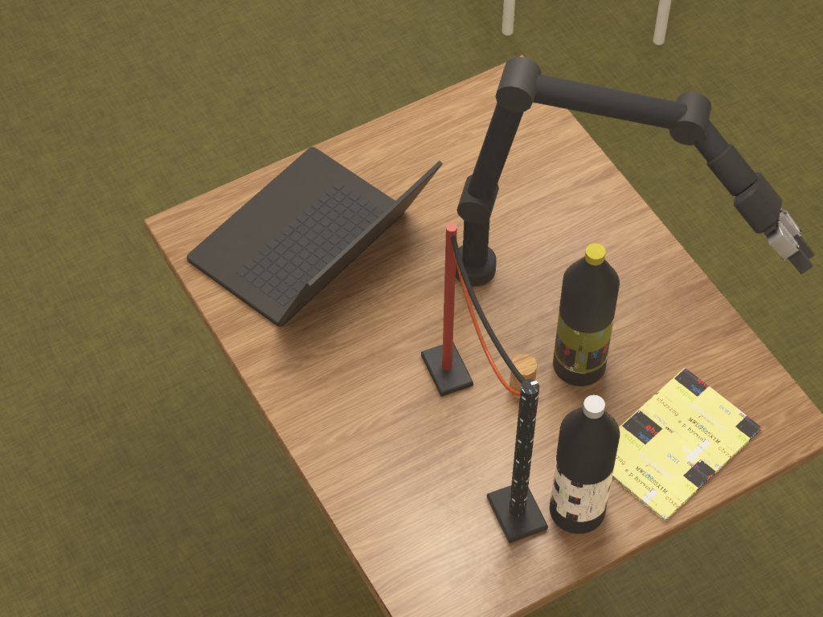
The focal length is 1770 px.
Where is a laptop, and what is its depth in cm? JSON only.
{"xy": [299, 234], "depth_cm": 307.1}
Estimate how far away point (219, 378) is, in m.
3.869
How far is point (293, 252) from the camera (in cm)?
305.1
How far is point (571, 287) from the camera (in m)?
2.723
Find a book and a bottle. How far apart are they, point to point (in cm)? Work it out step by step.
Book: pixel (678, 443), depth ≈ 283.7 cm
Bottle: pixel (583, 467), depth ≈ 258.5 cm
Difference in the image plane ≈ 17.7 cm
Depth difference = 283.7 - 258.5 = 25.2 cm
Distance = sqrt(difference in the image plane^2 + depth difference^2) = sqrt(17.7^2 + 25.2^2) = 30.8 cm
